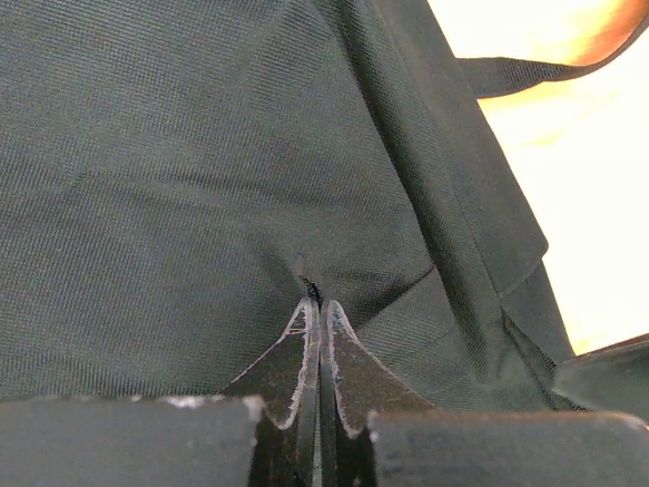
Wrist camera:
Between point 518,375 and point 101,352, the greater distance from the camera belongs to point 518,375.
The z-distance from the camera to point 230,91 is 16.6 centimeters.
From where the picture was taken, point 273,48 is about 16.9 centimeters away.
The direct distance between point 518,375 and point 69,311 works out to 17.5 centimeters.
Along the camera's viewing axis, point 69,311 is 15.7 centimeters out.
Point 16,241 and point 273,48 are 10.8 centimeters apart.
